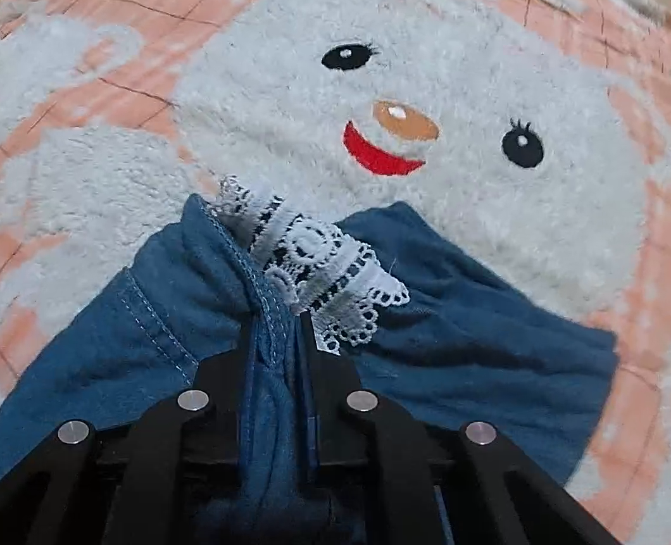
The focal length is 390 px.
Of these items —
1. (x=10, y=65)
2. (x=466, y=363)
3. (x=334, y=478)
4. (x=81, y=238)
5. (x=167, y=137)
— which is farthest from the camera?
(x=10, y=65)

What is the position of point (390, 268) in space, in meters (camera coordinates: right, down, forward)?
(0.019, -0.001, 0.135)

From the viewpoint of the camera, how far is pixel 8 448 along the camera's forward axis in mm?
92

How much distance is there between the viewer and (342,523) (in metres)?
0.099

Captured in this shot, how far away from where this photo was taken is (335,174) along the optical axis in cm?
17.4

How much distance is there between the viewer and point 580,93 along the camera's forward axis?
203 mm

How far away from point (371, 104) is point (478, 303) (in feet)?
0.396

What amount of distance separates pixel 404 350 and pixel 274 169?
0.102 m

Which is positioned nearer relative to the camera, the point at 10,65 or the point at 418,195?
the point at 418,195

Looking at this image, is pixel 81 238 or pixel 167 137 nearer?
pixel 81 238

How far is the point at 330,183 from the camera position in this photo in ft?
0.564

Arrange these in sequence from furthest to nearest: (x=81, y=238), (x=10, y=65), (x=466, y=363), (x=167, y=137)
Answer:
(x=10, y=65) > (x=167, y=137) > (x=81, y=238) > (x=466, y=363)

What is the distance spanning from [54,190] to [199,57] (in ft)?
0.393

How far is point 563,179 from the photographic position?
0.179 metres

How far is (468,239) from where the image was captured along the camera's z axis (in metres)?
0.164

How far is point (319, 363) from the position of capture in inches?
3.77

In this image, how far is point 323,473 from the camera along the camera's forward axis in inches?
2.71

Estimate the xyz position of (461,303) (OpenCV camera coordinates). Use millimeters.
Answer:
(44, 11, 131)

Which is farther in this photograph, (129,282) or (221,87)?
(221,87)

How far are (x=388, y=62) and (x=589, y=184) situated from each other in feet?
0.448

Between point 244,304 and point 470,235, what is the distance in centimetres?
10.3

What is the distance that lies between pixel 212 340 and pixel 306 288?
0.034 m

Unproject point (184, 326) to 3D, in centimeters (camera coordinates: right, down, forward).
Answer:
(-4.8, 1.8, 11.8)
